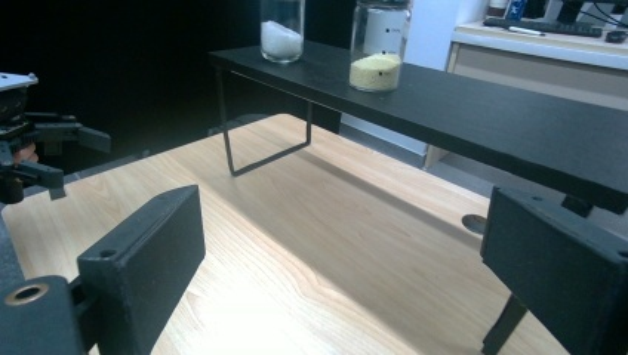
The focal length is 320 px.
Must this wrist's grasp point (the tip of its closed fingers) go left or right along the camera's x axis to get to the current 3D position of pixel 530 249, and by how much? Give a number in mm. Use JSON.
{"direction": "right", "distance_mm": 45}

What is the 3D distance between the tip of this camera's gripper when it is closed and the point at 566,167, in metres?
0.20

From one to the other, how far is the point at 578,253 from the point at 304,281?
0.39 m

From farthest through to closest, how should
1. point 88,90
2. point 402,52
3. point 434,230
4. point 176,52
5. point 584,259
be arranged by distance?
point 176,52 > point 88,90 > point 434,230 > point 402,52 > point 584,259

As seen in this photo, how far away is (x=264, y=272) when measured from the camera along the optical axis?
44.0 centimetres

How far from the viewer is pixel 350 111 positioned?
1.101ft

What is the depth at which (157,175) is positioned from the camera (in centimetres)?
62.8

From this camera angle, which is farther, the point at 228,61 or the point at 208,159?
the point at 208,159

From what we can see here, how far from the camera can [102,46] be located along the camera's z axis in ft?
3.45

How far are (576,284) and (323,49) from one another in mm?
534

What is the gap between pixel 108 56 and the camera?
1078 mm

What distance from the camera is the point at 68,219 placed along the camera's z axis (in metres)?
0.51

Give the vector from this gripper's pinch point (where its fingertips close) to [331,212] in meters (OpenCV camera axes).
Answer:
(0.022, 0.049, 0.445)

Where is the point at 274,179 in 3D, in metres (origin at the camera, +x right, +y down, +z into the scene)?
(-0.075, 0.001, 0.635)

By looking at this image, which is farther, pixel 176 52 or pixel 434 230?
pixel 176 52

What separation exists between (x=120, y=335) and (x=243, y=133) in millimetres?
758

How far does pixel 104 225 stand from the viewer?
0.50 meters

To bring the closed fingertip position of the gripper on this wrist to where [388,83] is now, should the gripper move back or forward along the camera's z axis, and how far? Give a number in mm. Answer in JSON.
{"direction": "forward", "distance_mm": 238}

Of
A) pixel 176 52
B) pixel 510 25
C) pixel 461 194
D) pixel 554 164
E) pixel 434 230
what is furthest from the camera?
pixel 510 25

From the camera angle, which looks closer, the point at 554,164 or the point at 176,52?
the point at 554,164

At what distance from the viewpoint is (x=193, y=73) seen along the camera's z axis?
4.253ft

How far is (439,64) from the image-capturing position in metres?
1.62

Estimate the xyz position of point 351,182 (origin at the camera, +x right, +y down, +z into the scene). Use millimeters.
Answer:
(76, 7, 637)

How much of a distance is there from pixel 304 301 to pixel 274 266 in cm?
7.0

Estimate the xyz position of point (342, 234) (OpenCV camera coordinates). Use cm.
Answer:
(4.7, 8.8, 51.3)

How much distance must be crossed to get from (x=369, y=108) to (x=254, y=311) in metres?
0.27

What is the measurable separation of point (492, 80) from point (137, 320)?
1.73 metres
